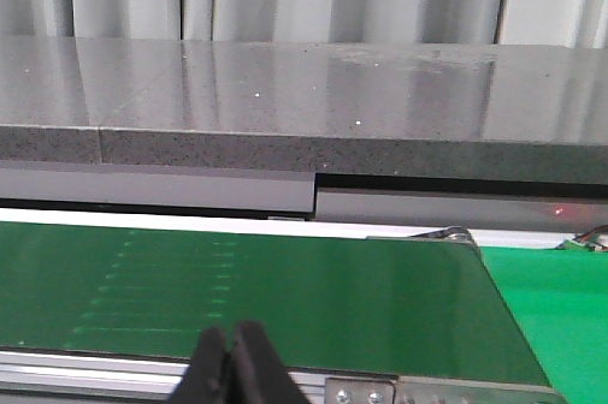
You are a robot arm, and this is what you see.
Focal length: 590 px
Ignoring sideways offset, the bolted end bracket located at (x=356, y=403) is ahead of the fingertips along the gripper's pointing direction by 6 inches.
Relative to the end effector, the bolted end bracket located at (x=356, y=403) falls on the right.
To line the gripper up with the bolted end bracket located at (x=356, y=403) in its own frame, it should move 2 inches to the right and 5 inches down.
